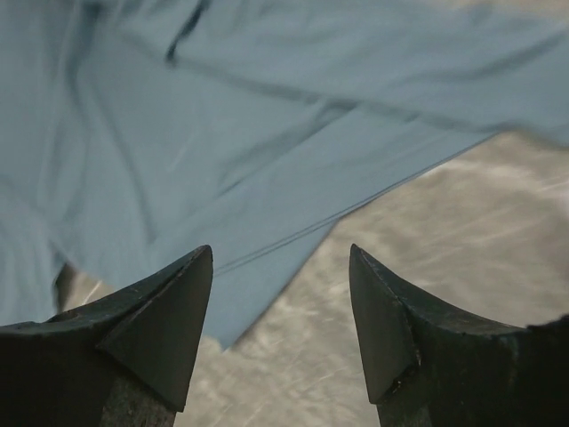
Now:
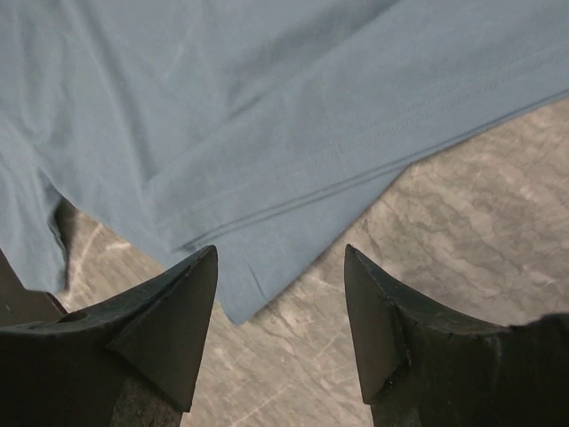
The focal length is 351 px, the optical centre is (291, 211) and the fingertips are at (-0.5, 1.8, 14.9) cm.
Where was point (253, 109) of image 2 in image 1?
[237, 188]
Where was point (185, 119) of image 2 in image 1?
[184, 197]
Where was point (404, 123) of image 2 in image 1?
[336, 191]
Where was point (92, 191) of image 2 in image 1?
[97, 255]
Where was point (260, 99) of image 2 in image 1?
[240, 182]
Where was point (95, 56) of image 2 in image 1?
[113, 155]
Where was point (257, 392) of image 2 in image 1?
[237, 416]
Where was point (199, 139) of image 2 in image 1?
[195, 210]
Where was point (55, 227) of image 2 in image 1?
[54, 289]
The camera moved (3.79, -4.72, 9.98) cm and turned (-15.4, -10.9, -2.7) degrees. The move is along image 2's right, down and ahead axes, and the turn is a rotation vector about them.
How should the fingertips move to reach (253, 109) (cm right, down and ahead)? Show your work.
Same point in image 1: (237, 188)
Lens distortion: small
Corrected for the turn = (237, 188) rotated by (15.4, 10.9, 2.7) degrees = (307, 89)
Shift in x = 307 − 253 = 54 px
Pixels from centre = 307 − 291 = 16 px
Depth = (focal length × move right − pixels from centre × move ahead) ÷ shift = (351 × 3.79 − 16 × 9.98) ÷ 54 = (1330.29 − 159.68) ÷ 54 = 1170.61 ÷ 54 = 21.7 cm
Right of the camera = (x − centre x) × depth ÷ focal length = (253 − 291) × 21.7 ÷ 351 = -2.3 cm
Down from the camera = (y − centre y) × depth ÷ focal length = (109 − 211) × 21.7 ÷ 351 = -6.3 cm
From the fingertips = (right, down, depth) − fingertips = (-2.3, -6.3, 21.7) − (-0.5, 1.8, 14.9) = (-1.8, -8.1, 6.8) cm
Between the fingers? no
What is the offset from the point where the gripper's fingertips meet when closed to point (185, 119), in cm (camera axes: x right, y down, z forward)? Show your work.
Same point in image 1: (184, 197)
Lens distortion: small
Corrected for the turn = (184, 197) rotated by (15.4, 10.9, 2.7) degrees = (254, 98)
Shift in x = 254 − 185 = 69 px
Pixels from centre = 254 − 291 = -37 px
Depth = (focal length × move right − pixels from centre × move ahead) ÷ shift = (351 × 3.79 − (-37) × 9.98) ÷ 69 = (1330.29 − (-369.26)) ÷ 69 = 1699.55 ÷ 69 = 24.6 cm
Right of the camera = (x − centre x) × depth ÷ focal length = (185 − 291) × 24.6 ÷ 351 = -7.4 cm
Down from the camera = (y − centre y) × depth ÷ focal length = (119 − 211) × 24.6 ÷ 351 = -6.4 cm
From the fingertips = (right, down, depth) − fingertips = (-7.4, -6.4, 24.6) − (-0.5, 1.8, 14.9) = (-6.9, -8.2, 9.7) cm
Between the fingers? no
